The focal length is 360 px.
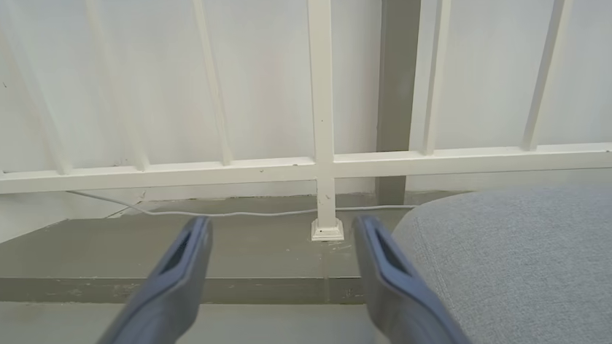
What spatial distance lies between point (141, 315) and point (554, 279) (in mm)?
330

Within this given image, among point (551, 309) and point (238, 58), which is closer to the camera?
point (551, 309)

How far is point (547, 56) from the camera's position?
0.66 metres

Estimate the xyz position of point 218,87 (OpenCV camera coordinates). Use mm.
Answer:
(-167, -161, 682)

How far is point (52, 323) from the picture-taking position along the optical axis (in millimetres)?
686

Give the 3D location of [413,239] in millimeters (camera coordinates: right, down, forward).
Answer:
(119, 76, 407)

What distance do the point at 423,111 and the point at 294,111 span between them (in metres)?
0.31

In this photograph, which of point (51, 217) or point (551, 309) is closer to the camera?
point (551, 309)

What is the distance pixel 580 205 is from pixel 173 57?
854 mm

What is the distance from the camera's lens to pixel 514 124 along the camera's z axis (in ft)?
3.05

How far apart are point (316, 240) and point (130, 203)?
0.58 meters

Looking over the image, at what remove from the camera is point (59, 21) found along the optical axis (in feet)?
2.71

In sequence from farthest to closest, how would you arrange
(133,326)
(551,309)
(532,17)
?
(532,17), (551,309), (133,326)

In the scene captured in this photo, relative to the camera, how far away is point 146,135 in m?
0.98

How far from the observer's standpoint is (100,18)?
62.1 cm

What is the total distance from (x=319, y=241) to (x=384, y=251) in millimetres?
708

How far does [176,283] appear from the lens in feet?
0.26

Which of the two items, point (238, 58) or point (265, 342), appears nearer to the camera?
point (265, 342)

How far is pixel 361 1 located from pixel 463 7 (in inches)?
8.53

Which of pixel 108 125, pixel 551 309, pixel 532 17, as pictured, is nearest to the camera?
pixel 551 309

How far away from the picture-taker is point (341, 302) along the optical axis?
70.4 cm

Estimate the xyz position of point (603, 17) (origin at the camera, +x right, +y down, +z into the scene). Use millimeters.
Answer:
(616, -321, 799)

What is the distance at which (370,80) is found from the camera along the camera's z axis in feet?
3.00
